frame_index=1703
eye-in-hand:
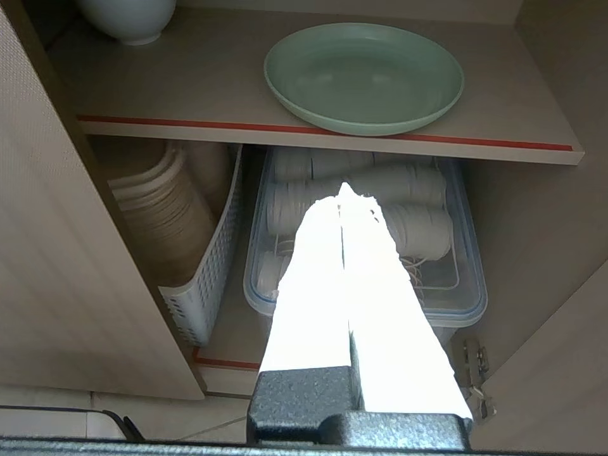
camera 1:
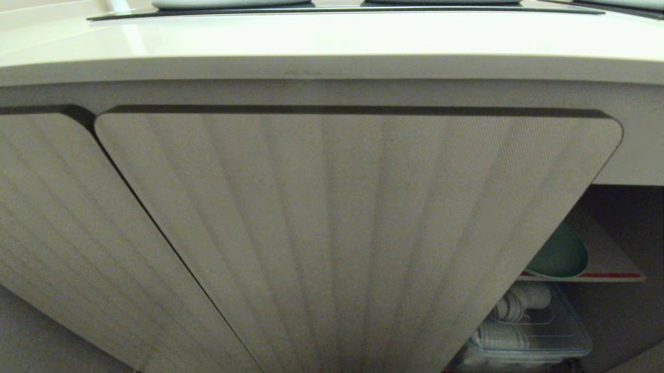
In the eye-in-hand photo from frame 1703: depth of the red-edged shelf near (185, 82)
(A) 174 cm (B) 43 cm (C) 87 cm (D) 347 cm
B
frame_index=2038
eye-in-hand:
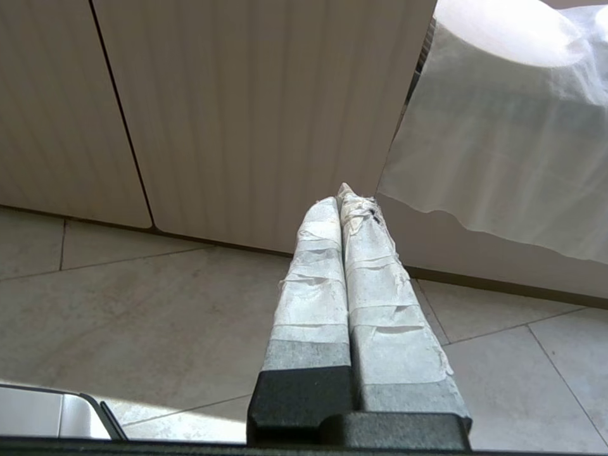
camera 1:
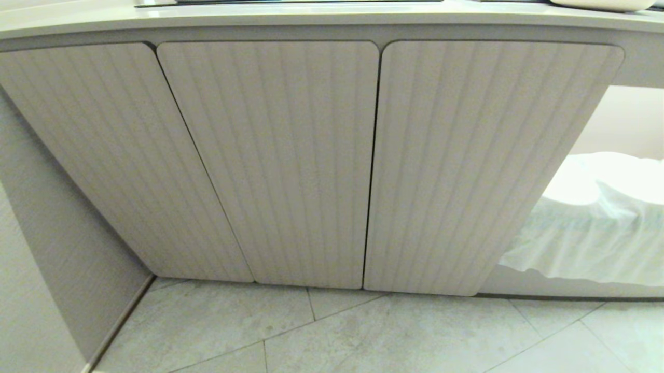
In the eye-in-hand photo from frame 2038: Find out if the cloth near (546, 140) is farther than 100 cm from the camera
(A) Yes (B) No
B
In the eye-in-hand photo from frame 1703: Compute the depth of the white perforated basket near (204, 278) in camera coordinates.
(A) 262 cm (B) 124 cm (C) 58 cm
C
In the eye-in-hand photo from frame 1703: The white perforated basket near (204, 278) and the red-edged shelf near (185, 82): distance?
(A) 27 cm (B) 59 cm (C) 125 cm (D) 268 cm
A
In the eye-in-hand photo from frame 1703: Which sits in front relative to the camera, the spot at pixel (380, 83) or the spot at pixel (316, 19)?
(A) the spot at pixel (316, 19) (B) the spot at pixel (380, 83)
B
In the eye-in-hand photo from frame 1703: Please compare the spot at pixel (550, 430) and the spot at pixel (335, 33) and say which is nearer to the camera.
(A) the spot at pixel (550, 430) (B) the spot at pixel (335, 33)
A
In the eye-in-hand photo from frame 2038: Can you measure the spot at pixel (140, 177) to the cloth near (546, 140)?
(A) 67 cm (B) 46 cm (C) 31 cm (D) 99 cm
A
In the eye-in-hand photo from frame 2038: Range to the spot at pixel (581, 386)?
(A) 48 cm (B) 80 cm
B
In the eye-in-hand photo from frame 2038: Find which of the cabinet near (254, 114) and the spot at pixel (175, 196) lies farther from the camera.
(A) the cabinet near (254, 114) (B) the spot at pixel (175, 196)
B
